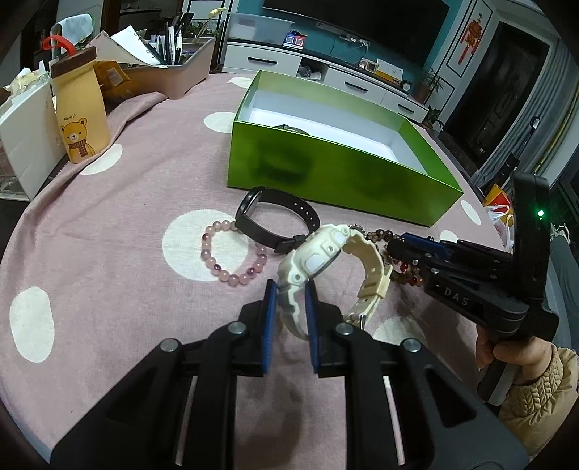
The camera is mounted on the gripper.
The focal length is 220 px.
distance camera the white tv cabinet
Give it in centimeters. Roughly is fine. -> 131
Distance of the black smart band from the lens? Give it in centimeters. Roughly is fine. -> 17
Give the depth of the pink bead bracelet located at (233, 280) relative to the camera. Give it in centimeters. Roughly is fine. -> 16
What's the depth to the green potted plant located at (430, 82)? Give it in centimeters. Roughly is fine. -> 166
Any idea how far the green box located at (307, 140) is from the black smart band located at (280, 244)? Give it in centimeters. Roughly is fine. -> 9
